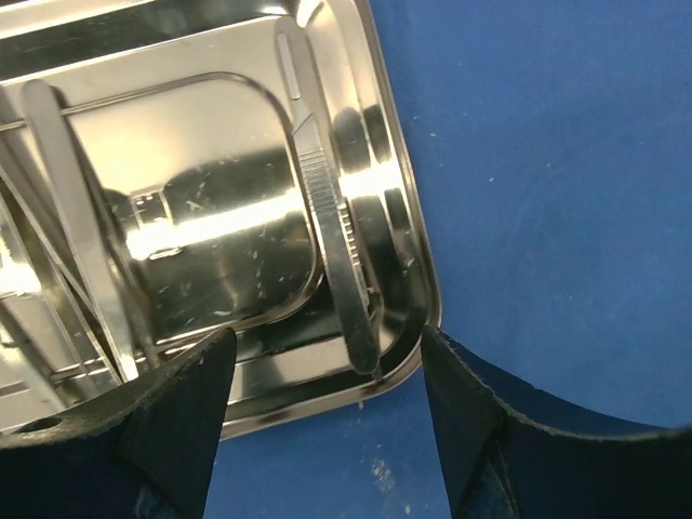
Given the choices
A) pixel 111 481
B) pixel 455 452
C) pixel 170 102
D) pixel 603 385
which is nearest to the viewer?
pixel 111 481

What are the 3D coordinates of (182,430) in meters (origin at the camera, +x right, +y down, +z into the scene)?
(-0.040, 0.039, 0.098)

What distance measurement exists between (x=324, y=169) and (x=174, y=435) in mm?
99

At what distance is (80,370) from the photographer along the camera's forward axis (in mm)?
156

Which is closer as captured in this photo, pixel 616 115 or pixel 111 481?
pixel 111 481

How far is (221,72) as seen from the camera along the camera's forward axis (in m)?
0.15

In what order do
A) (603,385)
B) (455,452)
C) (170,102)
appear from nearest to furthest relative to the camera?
(455,452) < (170,102) < (603,385)

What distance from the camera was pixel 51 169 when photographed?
147mm

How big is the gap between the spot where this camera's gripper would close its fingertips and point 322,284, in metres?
0.02

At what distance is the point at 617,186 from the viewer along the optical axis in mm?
161

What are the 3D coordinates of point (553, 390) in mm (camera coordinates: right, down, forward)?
(80, 51, 168)

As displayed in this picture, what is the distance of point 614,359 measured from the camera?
168 mm

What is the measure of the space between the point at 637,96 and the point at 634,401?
0.395 ft

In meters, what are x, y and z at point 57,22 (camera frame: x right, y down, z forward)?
(-0.101, -0.083, 0.143)

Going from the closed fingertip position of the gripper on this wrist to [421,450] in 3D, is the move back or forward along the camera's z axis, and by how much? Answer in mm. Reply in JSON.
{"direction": "forward", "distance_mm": 19}

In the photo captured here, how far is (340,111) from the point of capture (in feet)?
0.50

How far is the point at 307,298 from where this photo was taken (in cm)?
15.9

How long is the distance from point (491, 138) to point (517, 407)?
10.9 centimetres

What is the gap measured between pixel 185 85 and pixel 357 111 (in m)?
0.06

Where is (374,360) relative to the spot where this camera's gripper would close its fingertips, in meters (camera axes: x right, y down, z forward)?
(0.016, 0.013, 0.012)

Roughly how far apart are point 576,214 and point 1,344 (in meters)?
0.22

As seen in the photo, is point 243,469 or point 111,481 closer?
point 111,481

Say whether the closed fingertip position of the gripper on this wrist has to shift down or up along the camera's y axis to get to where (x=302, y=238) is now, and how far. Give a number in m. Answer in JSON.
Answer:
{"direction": "up", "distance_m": 0.033}

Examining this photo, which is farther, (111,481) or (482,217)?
(482,217)

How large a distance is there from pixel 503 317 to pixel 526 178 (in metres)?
0.05

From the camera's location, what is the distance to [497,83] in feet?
0.51

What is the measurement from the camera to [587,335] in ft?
0.55
